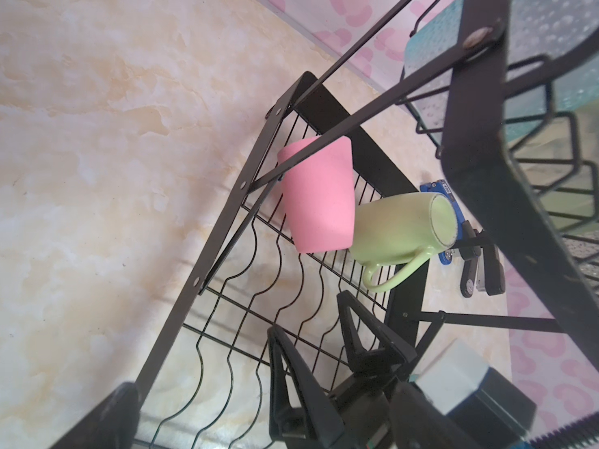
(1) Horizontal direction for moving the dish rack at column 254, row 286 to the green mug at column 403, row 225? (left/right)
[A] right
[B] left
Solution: A
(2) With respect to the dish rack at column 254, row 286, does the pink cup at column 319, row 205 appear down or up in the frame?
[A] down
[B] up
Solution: B
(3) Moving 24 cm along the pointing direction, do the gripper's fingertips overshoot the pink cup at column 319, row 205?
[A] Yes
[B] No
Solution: A
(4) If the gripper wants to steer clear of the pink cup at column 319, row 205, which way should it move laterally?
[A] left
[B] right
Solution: A
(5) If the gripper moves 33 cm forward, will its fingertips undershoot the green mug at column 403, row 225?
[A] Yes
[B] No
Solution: B
